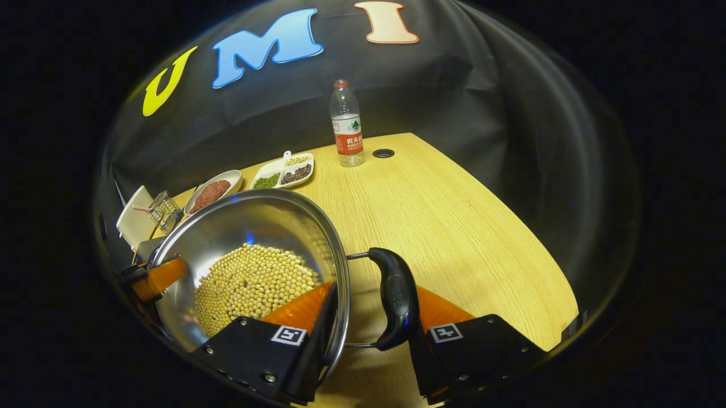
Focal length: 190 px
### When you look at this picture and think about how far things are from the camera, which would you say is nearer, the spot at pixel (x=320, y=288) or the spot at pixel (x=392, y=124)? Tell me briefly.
That's the spot at pixel (x=320, y=288).

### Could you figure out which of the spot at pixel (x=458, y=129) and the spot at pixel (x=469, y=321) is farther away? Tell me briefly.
The spot at pixel (x=458, y=129) lies farther out.

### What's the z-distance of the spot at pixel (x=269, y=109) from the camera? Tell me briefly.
The depth is 0.40m.

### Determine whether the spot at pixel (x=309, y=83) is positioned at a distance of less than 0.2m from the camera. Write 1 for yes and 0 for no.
0

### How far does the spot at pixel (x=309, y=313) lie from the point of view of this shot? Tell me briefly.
Around 0.09m.

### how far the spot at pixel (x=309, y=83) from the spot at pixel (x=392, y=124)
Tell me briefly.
~0.29m

